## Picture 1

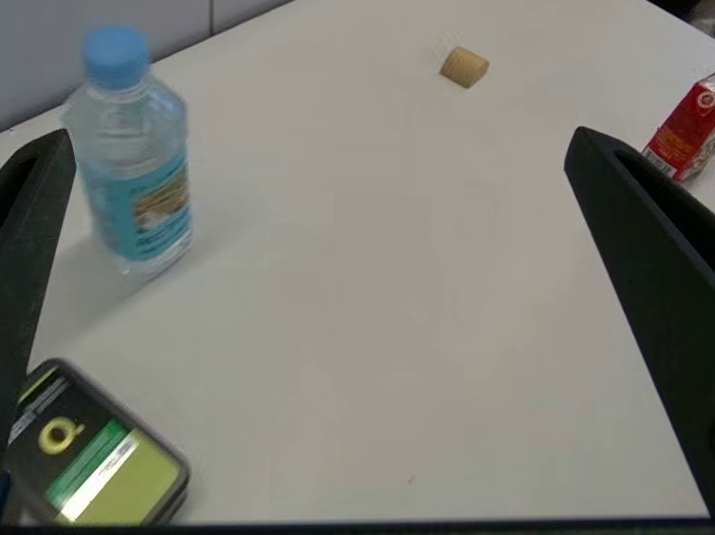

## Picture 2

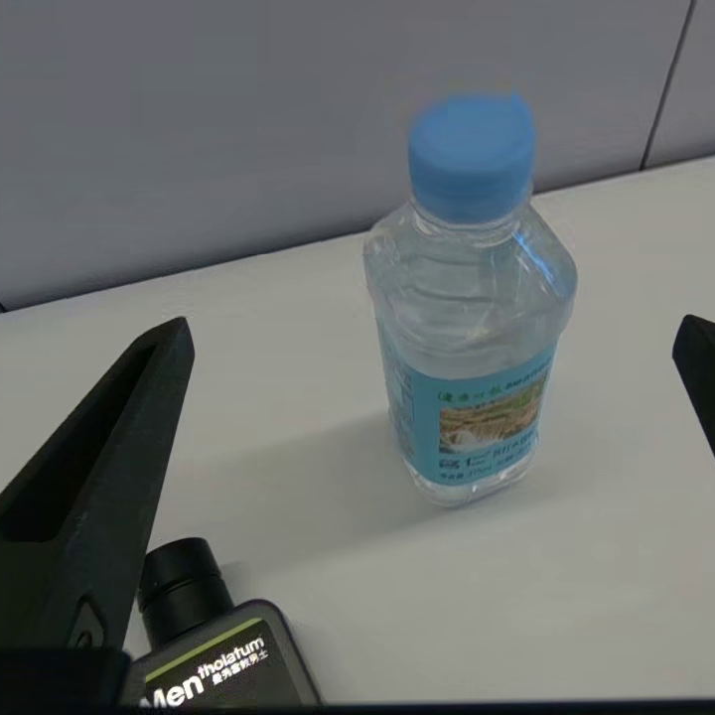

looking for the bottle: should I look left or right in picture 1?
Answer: left
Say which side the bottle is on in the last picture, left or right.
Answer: right
